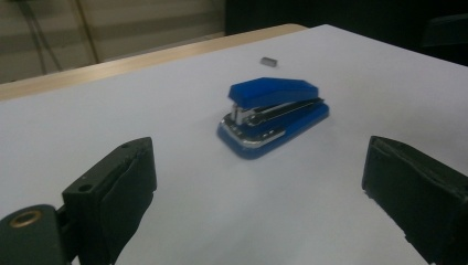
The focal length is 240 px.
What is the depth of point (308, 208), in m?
0.188
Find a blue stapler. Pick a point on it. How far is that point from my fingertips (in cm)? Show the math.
Where the fingertips would meet: at (254, 148), depth ≈ 11.4 cm
Blue stapler: at (278, 107), depth ≈ 24.4 cm
Ahead = object depth − fingertip depth = 24.4 − 11.4 = 13.0 cm
Right of the fingertips ≈ 3.6 cm
Down from the fingertips ≈ -3.3 cm
Total distance = √(ahead² + right² + down²) = √(13.0² + 3.6² + (-3.3)²) = 13.9 cm
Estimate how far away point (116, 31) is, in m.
1.313
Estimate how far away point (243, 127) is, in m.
0.228
